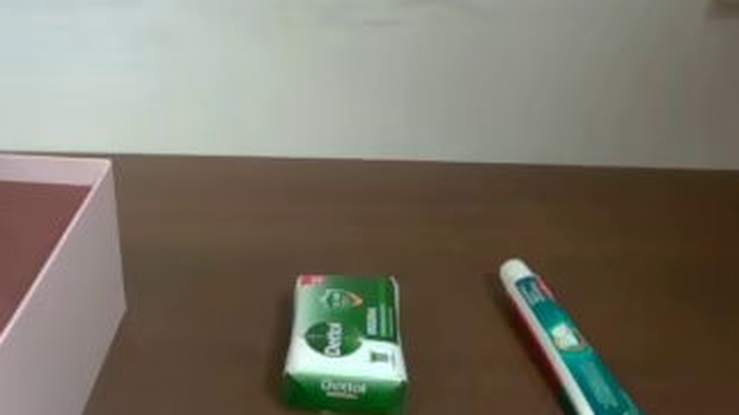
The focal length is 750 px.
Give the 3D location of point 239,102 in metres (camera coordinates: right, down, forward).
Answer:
(-0.107, -0.086, 0.605)

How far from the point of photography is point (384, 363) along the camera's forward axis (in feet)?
1.138

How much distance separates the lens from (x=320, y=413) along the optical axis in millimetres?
351

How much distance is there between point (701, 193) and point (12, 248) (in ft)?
1.693

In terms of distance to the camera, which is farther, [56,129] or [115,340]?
[56,129]

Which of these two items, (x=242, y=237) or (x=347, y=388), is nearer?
(x=347, y=388)

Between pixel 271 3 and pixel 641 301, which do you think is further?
pixel 271 3

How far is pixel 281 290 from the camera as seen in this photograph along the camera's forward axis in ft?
1.463

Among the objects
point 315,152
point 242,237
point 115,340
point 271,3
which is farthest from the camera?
point 315,152

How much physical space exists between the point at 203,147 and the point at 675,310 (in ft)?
1.231

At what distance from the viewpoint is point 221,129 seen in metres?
0.614

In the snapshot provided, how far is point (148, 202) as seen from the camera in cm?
53.1

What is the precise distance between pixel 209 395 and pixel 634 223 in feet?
1.158

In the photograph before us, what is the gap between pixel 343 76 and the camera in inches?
23.73

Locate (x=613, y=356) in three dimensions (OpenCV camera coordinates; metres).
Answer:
(0.131, 0.081, 0.417)

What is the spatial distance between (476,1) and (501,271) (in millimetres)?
235

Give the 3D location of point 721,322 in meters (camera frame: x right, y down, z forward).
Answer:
(0.205, 0.068, 0.459)

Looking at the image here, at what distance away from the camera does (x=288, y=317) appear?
16.60 inches

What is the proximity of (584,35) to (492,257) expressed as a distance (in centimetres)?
21.2

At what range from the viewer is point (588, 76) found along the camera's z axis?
62.3 centimetres

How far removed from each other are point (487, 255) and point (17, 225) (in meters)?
0.295

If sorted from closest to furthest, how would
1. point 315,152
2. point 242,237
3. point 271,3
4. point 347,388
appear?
point 347,388, point 242,237, point 271,3, point 315,152

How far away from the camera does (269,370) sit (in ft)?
1.238
